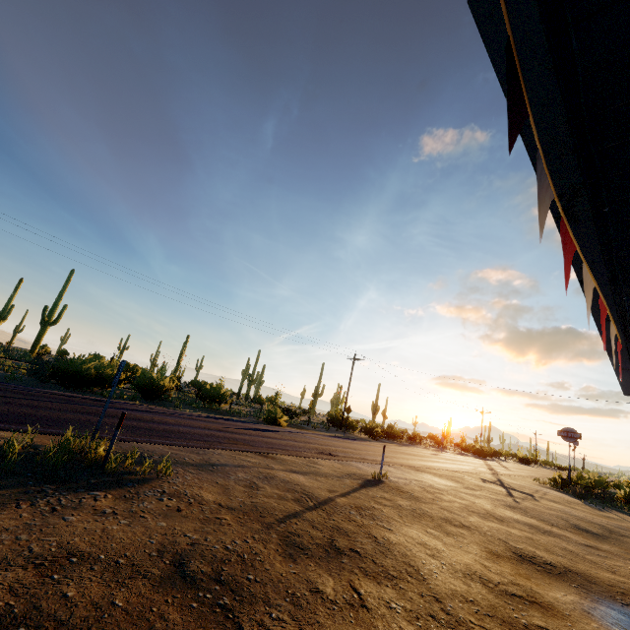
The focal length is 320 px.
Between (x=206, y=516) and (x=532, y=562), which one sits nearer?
(x=206, y=516)

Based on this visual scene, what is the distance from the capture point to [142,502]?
452cm

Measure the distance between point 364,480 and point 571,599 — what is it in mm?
5313

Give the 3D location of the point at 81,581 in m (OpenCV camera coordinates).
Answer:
(-2.01, 2.29, 2.71)

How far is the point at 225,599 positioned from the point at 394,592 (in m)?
2.19

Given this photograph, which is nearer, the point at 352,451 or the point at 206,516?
the point at 206,516

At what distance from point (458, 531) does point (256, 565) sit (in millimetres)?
5585

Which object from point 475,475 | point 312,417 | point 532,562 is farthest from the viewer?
point 312,417

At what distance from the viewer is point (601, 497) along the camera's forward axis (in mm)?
22141

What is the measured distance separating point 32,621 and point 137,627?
699 mm

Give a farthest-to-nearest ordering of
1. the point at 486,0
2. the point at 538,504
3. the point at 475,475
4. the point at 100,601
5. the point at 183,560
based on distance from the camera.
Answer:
the point at 475,475 → the point at 538,504 → the point at 183,560 → the point at 100,601 → the point at 486,0

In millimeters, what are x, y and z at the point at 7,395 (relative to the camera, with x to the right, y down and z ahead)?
(-9354, 2439, 9578)

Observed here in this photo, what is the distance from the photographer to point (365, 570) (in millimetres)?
4242

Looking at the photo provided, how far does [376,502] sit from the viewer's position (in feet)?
25.3

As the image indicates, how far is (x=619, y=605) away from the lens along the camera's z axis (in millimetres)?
5504

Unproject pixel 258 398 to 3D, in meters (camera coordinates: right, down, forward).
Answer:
(-8.27, 12.15, 46.00)

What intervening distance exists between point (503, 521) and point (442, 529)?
139 inches

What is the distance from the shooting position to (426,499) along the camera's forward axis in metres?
9.38

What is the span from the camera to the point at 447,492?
36.8ft

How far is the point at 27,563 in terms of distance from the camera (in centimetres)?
276

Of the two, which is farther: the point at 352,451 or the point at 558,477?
the point at 558,477

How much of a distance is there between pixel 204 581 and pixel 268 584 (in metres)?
0.68

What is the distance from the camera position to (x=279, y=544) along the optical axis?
4297mm
